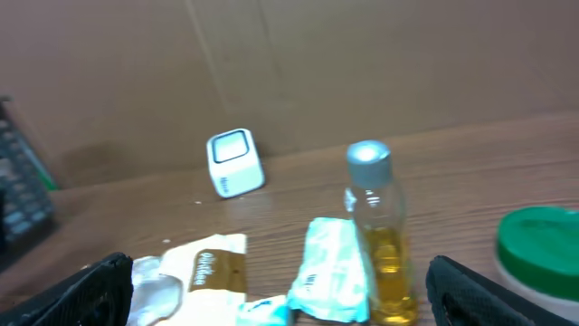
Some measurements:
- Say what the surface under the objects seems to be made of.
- The surface seems to be made of wood.
- Is it the bottle near [375, 235] or point [327, 64] that's closer to the camera?
- the bottle near [375, 235]
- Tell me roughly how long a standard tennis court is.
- A standard tennis court is about 23.8 metres long.
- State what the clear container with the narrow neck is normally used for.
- Holding liquid
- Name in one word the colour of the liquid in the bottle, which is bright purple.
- Amber
